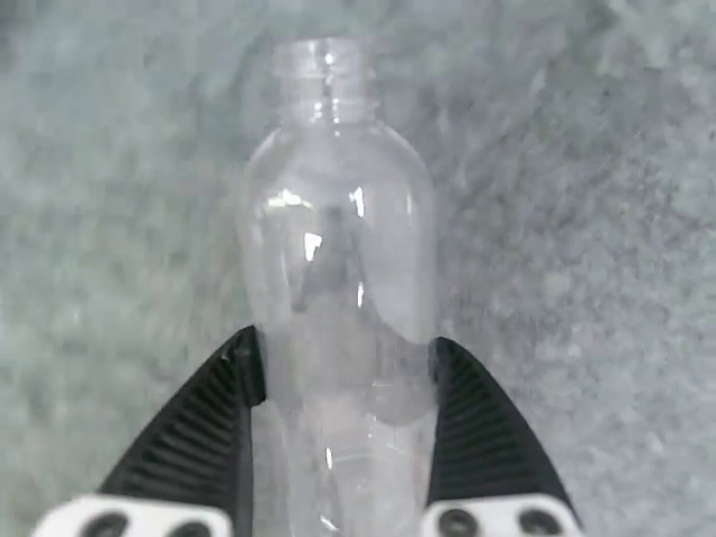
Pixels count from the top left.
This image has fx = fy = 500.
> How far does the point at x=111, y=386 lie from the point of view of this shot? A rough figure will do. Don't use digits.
seventeen centimetres
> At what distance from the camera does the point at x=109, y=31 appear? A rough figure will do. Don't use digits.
fourteen centimetres
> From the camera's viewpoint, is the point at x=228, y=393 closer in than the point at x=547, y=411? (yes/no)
yes
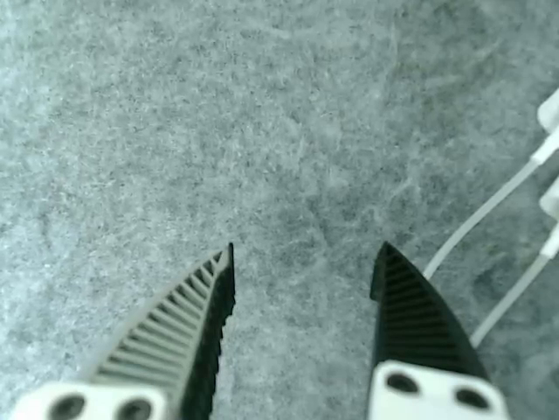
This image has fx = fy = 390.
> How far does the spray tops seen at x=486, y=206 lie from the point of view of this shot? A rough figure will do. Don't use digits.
fifteen centimetres
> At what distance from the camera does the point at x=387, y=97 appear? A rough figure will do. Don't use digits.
fifteen centimetres
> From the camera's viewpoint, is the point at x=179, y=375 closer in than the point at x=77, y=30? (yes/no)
yes
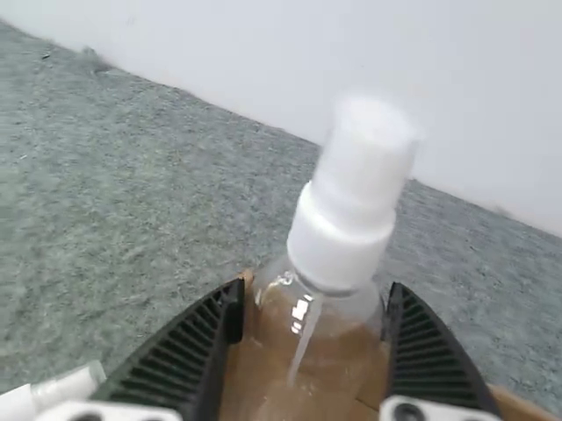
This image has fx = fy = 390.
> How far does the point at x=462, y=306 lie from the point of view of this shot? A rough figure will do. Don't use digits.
twenty-three centimetres
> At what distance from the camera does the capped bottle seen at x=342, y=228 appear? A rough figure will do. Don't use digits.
ten centimetres
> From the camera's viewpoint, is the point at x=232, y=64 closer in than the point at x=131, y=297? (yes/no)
no
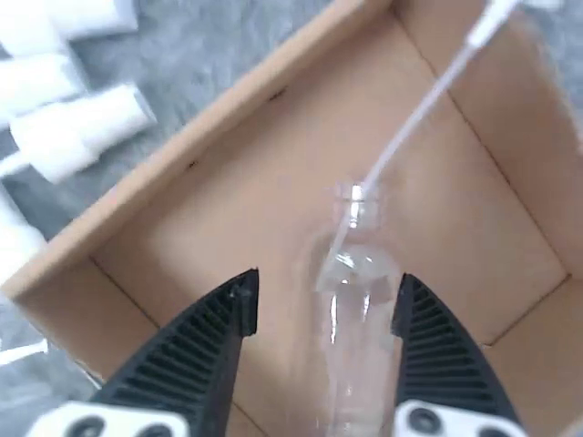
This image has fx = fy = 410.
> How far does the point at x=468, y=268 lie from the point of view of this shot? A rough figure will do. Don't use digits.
nineteen centimetres
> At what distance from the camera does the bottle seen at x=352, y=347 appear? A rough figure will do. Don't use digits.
nineteen centimetres
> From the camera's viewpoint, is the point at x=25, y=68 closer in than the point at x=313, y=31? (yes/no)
no
